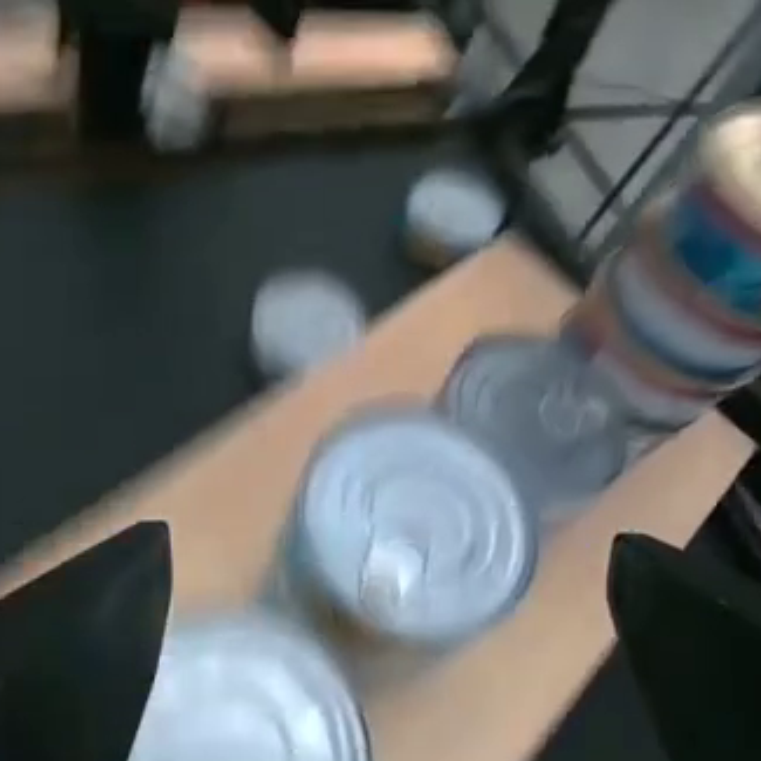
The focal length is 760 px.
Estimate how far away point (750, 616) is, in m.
0.078
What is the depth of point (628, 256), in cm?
32.8
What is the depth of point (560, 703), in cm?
32.9
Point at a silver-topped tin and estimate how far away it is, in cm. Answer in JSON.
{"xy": [518, 396], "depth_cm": 33.3}
